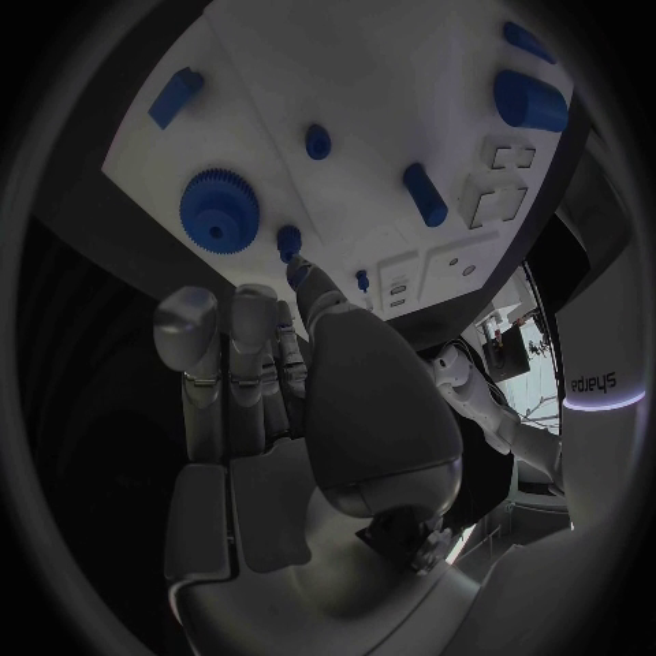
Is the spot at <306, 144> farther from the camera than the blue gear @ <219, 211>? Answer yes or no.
no
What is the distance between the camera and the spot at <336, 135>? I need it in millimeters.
82
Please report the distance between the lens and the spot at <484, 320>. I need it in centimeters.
128.2
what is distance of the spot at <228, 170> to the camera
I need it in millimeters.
95
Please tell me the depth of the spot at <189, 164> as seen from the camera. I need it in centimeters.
8.2
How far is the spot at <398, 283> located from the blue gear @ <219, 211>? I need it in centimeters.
21.6
